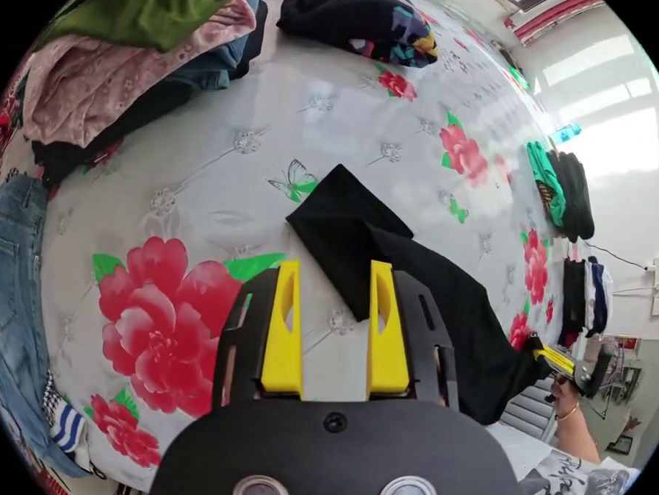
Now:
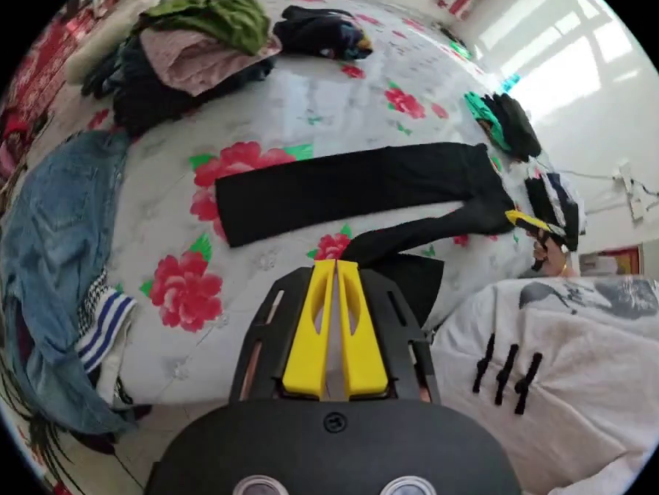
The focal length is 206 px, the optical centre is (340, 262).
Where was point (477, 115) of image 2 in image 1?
[539, 176]
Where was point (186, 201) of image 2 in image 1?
[98, 334]
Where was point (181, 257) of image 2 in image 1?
[110, 401]
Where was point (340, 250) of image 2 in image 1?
hidden
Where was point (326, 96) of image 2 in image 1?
[338, 130]
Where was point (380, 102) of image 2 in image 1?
[431, 151]
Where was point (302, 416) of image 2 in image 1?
on the gripper
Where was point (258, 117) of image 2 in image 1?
[197, 175]
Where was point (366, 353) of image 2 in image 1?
moved
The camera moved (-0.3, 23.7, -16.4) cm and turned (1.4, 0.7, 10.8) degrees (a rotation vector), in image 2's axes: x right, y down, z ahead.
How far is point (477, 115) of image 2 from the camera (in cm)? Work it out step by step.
Match in image 1: (539, 176)
Lens distortion: too large to triangulate
Estimated depth ≈ 61.5 cm
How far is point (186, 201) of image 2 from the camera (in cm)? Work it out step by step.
Match in image 1: (98, 334)
Lens distortion: too large to triangulate
Estimated depth ≈ 28.1 cm
